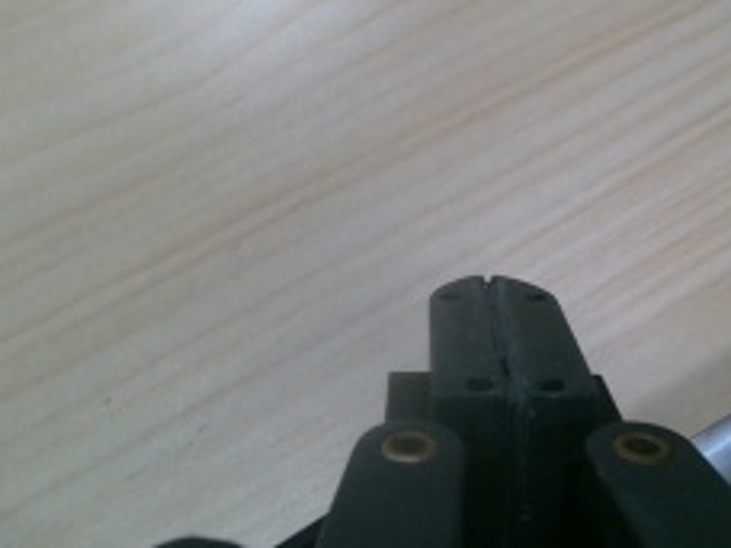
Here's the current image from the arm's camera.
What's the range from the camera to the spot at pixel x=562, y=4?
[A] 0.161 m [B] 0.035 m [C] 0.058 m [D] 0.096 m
[A] 0.161 m
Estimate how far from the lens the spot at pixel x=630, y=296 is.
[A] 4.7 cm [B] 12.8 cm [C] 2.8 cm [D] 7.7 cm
[B] 12.8 cm
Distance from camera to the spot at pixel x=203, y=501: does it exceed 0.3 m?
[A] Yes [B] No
[B] No
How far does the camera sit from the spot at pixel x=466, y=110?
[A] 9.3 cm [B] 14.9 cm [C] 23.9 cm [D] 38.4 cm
[B] 14.9 cm
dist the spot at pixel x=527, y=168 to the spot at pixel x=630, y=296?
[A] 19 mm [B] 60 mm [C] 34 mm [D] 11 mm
[C] 34 mm
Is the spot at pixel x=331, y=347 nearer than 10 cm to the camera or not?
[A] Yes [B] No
[B] No
